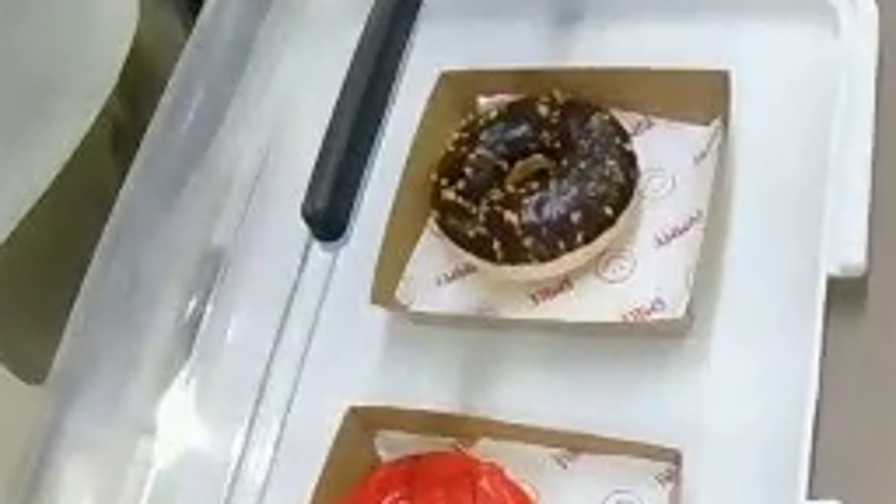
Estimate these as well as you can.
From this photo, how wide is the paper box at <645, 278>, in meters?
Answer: about 0.142 meters
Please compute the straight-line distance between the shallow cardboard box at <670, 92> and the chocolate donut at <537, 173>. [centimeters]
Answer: about 7.3 centimeters
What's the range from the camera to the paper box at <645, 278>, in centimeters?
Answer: about 53.5 centimeters
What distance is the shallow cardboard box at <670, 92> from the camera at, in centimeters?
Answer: about 57.3 centimeters
